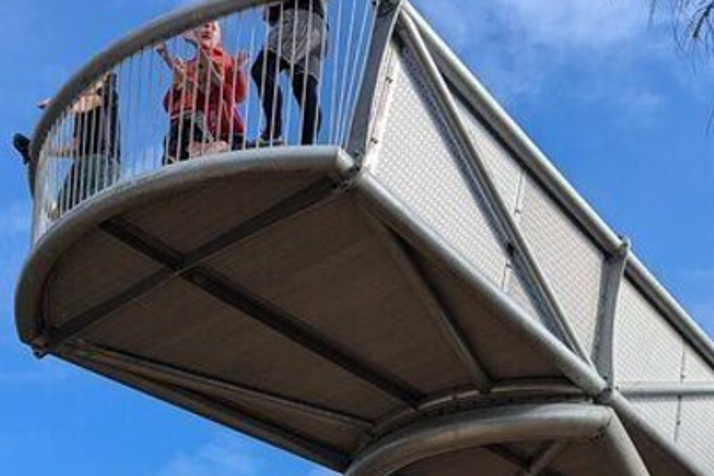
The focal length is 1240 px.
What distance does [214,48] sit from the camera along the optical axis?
11.0 m

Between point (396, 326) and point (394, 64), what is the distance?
136 inches

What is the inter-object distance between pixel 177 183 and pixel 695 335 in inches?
363

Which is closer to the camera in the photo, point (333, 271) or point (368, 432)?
point (333, 271)

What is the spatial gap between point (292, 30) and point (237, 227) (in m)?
1.86

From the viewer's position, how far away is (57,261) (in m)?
11.8

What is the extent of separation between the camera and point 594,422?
44.6ft

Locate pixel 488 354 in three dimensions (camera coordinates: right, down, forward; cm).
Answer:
(146, 130, 1366)

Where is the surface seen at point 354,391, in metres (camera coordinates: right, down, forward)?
(-0.03, 1.83, 14.68)

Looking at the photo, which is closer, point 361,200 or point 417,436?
point 361,200

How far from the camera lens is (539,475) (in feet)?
55.7

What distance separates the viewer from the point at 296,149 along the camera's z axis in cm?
1003

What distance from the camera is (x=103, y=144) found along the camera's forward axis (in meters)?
11.3

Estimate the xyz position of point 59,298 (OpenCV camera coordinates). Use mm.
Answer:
(-2975, 609, 12589)

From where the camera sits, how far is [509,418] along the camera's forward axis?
13.7m

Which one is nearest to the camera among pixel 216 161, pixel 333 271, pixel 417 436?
pixel 216 161

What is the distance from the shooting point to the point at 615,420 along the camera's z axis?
13814 millimetres

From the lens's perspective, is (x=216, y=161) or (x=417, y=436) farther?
(x=417, y=436)

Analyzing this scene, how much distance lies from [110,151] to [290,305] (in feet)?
8.75

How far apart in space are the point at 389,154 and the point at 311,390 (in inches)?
187

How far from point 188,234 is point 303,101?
1742 millimetres

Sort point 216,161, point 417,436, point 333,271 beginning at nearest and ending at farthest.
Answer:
point 216,161 → point 333,271 → point 417,436

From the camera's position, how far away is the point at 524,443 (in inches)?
644
